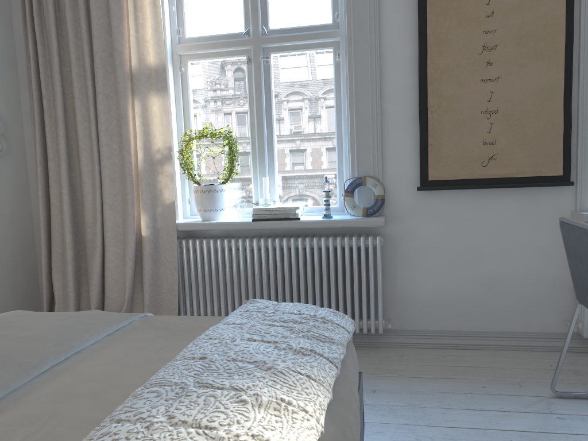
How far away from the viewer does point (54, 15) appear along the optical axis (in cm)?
284

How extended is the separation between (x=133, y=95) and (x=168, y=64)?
12.0 inches

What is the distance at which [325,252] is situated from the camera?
111 inches

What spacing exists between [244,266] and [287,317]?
1494 millimetres

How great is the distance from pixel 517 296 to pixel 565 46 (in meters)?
1.32

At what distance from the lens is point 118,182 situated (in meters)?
2.91

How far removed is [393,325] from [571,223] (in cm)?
128

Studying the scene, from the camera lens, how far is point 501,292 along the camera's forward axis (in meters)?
2.81

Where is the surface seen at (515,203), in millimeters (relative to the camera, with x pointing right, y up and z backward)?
(1193, 141, -2736)

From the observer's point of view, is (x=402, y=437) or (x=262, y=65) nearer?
(x=402, y=437)

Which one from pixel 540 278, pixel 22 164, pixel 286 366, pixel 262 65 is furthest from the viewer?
pixel 22 164

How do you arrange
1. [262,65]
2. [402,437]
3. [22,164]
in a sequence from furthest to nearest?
[22,164]
[262,65]
[402,437]

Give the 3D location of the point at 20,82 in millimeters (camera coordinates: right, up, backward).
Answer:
(-1724, 927, -3215)

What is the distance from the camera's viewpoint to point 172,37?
3064 millimetres

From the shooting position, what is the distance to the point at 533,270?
2.76m

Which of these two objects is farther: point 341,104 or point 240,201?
point 240,201

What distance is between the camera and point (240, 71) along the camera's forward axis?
10.0 feet

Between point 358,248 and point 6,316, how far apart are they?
1.82m

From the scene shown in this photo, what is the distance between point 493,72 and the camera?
8.67 ft

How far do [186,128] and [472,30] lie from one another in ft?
5.63

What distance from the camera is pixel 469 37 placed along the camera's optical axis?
8.66 ft

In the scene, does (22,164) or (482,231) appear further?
(22,164)

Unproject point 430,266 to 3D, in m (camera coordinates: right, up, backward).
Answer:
(0.77, -0.20, -2.86)
